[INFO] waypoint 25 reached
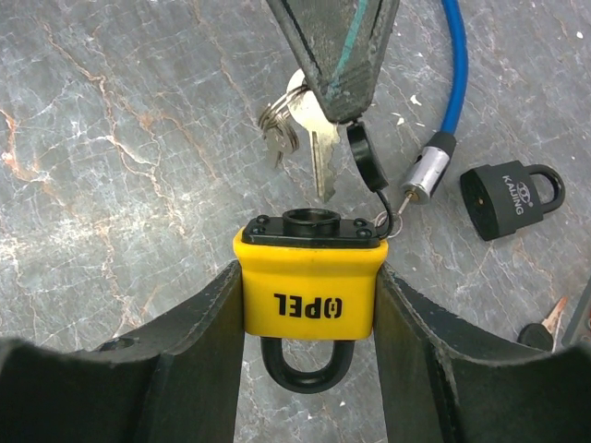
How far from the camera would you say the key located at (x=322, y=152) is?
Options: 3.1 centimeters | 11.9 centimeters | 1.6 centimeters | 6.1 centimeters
11.9 centimeters
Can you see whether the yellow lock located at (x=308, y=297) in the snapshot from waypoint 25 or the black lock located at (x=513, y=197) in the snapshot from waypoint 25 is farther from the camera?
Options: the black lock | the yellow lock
the black lock
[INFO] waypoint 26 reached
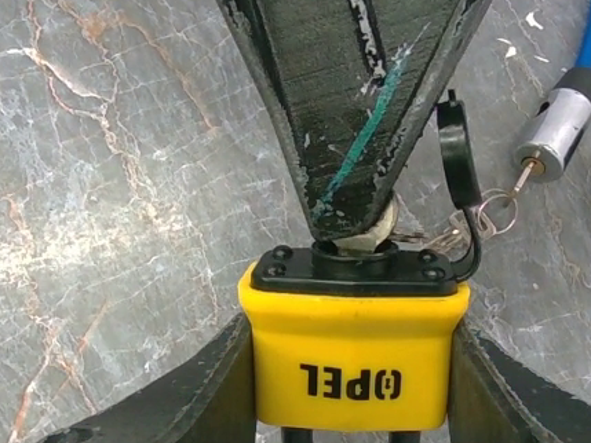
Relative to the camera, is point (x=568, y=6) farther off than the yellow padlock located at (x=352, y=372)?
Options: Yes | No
Yes
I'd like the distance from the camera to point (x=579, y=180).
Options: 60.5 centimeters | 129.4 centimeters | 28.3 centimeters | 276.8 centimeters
28.3 centimeters
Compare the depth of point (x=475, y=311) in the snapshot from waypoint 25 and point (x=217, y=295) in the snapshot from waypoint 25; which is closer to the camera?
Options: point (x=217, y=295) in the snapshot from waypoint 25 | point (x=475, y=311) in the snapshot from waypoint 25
point (x=217, y=295) in the snapshot from waypoint 25
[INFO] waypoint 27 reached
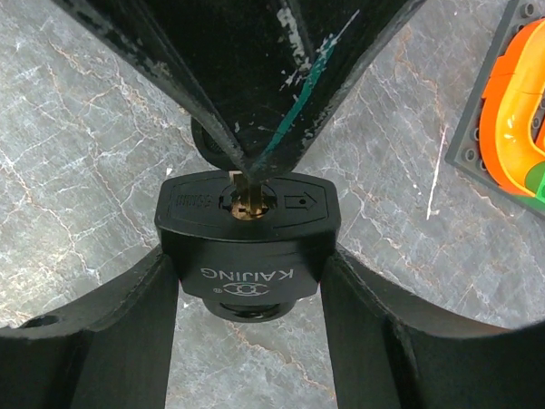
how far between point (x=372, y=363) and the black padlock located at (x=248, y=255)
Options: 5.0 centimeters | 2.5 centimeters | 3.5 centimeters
5.0 centimeters
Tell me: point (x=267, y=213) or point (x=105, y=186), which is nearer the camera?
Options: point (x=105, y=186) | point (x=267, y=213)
point (x=267, y=213)
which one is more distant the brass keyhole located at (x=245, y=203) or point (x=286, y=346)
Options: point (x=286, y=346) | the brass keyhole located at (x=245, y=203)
point (x=286, y=346)
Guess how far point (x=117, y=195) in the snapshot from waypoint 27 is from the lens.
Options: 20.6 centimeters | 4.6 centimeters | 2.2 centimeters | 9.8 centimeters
20.6 centimeters
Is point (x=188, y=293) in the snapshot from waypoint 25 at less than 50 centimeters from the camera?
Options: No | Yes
Yes
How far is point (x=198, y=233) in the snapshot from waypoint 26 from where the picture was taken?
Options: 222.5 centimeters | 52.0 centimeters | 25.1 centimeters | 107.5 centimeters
25.1 centimeters
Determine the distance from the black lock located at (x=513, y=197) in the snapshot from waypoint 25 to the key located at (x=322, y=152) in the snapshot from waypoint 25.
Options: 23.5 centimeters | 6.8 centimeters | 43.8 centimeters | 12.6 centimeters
23.5 centimeters
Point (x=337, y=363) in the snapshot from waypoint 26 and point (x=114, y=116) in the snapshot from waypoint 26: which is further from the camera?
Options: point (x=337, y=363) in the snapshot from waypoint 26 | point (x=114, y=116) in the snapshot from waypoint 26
point (x=114, y=116) in the snapshot from waypoint 26
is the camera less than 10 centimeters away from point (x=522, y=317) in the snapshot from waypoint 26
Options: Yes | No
No
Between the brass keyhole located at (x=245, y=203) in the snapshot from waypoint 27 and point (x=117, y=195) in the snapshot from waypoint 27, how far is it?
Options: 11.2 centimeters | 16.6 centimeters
11.2 centimeters
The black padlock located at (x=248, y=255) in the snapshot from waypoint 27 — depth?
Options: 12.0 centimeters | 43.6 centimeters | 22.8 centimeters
12.0 centimeters
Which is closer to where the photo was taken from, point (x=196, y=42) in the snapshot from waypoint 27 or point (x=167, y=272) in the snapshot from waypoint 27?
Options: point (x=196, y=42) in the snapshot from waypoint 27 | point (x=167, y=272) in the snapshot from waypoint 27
point (x=196, y=42) in the snapshot from waypoint 27
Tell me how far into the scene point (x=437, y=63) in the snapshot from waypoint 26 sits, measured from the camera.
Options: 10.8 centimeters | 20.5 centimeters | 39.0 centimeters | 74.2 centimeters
10.8 centimeters
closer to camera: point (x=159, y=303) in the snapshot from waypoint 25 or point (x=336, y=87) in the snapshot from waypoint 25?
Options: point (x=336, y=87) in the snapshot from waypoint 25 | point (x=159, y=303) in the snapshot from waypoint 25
point (x=336, y=87) in the snapshot from waypoint 25
